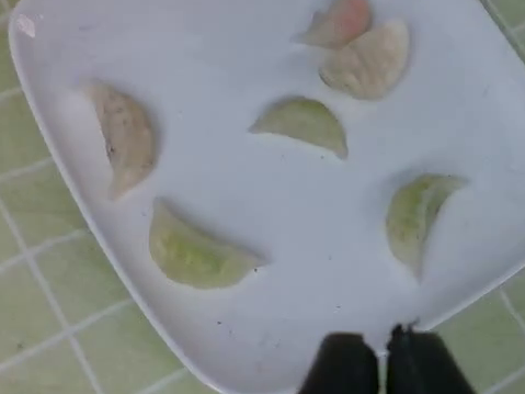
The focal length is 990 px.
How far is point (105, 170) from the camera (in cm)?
46.1
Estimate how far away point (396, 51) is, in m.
0.510
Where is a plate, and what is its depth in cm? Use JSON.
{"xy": [171, 21], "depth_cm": 50.0}
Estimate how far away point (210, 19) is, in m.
0.507
